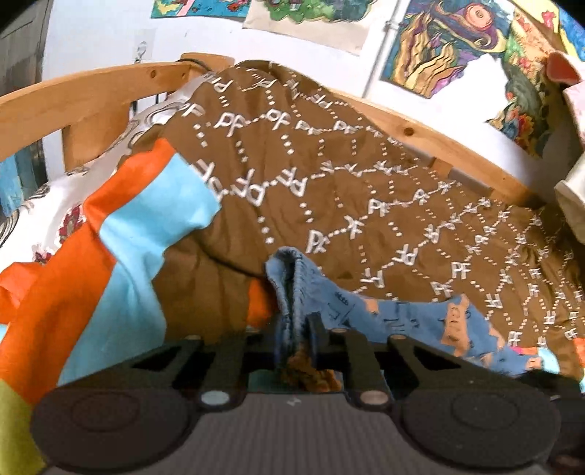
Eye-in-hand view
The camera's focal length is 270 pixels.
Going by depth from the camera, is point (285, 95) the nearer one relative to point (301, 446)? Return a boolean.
false
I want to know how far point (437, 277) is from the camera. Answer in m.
0.346 meters
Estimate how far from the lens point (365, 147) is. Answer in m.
0.386 meters
